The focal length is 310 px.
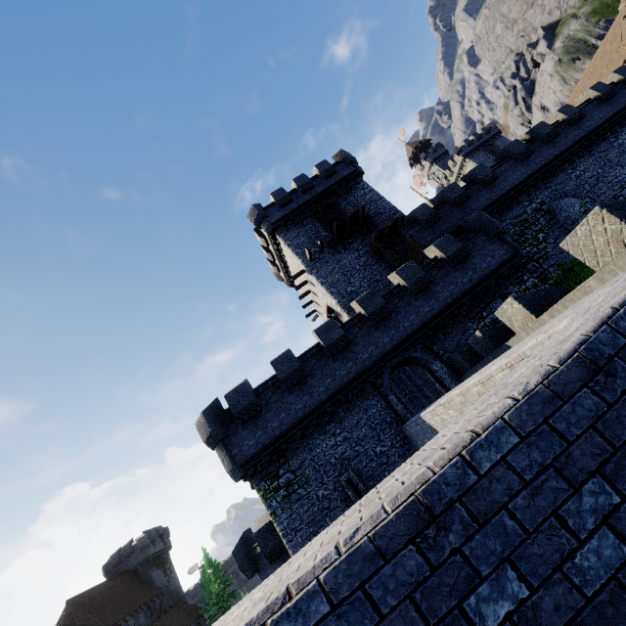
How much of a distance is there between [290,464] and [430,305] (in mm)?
11551

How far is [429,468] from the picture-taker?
1518mm

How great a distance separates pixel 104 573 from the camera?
4925 cm

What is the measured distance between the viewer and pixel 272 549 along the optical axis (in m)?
17.3

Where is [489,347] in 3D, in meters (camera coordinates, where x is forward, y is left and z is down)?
(12.58, -7.09, 1.40)

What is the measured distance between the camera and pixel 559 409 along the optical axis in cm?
151

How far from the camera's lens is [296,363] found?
17.0m

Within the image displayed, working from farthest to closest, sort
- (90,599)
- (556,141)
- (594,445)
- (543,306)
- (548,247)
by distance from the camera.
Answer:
1. (90,599)
2. (556,141)
3. (548,247)
4. (543,306)
5. (594,445)

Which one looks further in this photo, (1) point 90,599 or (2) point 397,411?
(1) point 90,599

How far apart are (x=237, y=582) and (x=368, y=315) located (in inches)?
3418

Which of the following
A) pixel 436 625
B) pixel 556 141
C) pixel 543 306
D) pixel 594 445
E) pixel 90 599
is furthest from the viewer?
pixel 90 599

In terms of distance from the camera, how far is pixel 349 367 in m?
17.1

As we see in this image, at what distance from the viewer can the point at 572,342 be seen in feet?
5.58

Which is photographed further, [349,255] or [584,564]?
[349,255]

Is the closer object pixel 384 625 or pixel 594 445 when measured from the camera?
pixel 384 625

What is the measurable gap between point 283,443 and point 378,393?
5590 mm

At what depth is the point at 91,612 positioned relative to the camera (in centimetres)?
3881

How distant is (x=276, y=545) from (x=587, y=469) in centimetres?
2036

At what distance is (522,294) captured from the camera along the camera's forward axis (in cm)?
984

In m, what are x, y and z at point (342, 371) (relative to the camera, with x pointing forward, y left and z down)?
(17.08, -1.63, 3.18)

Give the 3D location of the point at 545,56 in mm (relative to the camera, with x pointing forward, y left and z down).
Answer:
(75562, -56082, -61985)

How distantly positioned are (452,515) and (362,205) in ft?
84.4

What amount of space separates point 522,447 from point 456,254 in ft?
63.1
